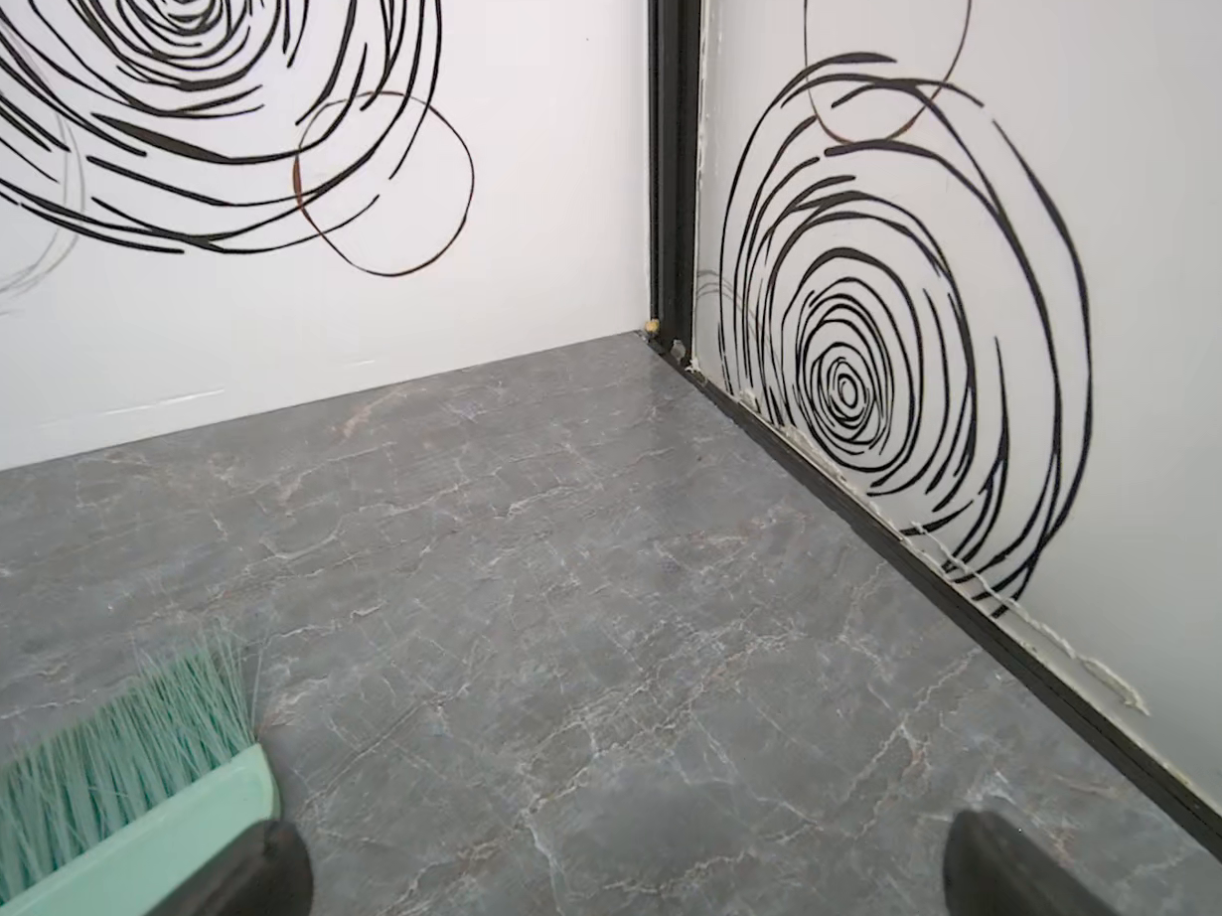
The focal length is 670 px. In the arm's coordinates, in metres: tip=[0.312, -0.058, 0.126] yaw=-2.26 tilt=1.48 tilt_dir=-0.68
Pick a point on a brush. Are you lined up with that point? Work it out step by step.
Brush: pixel (42, 835)
Going straight down, the gripper lands: below the image
Error right in the image ≈ -0.204 m
Error up in the image ≈ 0.079 m
Image right, in the arm's axes = (cos(yaw), sin(yaw)) = (cos(-2.26), sin(-2.26)) = (-0.636, -0.772)
Image up, in the arm's axes = (-sin(yaw), cos(yaw)) = (0.772, -0.636)
Move = error right × image right + error up × image up = -0.204 × (-0.636, -0.772) + 0.079 × (0.772, -0.636) = (0.191, 0.107) m
Goal = tip + move = (0.312, -0.058) + (0.191, 0.107) = (0.503, 0.049) m
Length of the move = √(0.191² + 0.107²) = 0.219 m
Lined up (within 0.02 m)? 0.219 ≥ 0.02, so no
